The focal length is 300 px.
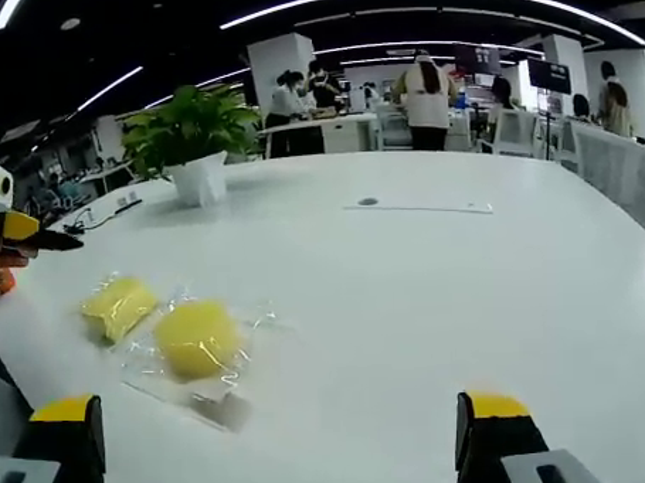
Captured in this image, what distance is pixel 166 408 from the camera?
0.209 metres

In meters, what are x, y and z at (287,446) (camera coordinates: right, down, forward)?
(-0.021, 0.148, 0.178)

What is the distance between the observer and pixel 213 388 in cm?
21.2

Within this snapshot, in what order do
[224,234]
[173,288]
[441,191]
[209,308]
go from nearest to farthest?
[209,308], [173,288], [224,234], [441,191]

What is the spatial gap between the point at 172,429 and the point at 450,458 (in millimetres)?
219

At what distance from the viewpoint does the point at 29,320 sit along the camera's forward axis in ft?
1.125

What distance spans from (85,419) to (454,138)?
3216mm

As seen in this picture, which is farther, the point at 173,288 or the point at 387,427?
the point at 173,288

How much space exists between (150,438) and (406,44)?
711.4cm

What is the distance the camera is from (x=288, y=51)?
16.010ft

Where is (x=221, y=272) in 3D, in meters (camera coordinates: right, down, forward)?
(-0.147, 0.045, 0.417)

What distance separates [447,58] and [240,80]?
14.531ft

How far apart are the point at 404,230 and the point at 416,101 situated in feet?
7.807

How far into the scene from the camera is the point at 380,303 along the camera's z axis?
0.318m

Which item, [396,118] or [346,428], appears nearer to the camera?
[346,428]

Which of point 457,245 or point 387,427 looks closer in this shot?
point 387,427

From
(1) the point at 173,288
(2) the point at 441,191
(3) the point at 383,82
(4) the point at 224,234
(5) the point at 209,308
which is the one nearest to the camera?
(5) the point at 209,308

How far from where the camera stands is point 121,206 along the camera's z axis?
3.274ft

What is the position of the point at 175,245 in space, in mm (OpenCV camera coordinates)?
(-287, 5, 535)

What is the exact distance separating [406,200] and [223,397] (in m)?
0.504

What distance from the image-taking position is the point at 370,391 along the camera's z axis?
21.8 cm

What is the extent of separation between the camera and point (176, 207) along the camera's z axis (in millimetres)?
802

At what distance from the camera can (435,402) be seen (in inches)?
7.78
